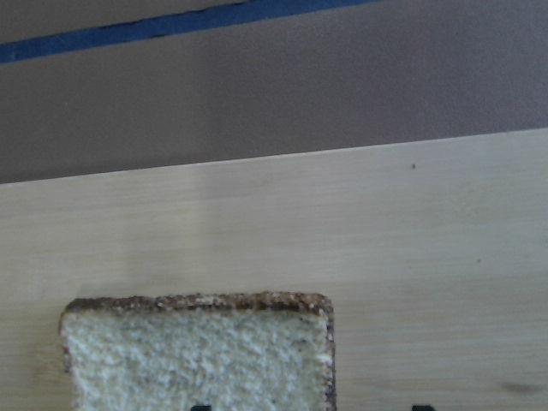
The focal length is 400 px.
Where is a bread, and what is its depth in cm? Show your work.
Location: (223, 351)
Endpoints: (65, 351), (334, 351)
Span in the image = 334 - 65 = 269 px
Actual span: about 11.4 cm
Distance from the camera = focal length * actual span / span in the image = 400 * 11.4 / 269 = 17.0 cm
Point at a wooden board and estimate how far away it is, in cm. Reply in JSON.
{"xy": [421, 235], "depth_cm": 15.9}
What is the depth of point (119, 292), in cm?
17.2
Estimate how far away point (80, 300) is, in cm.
17.1
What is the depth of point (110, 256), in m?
0.174
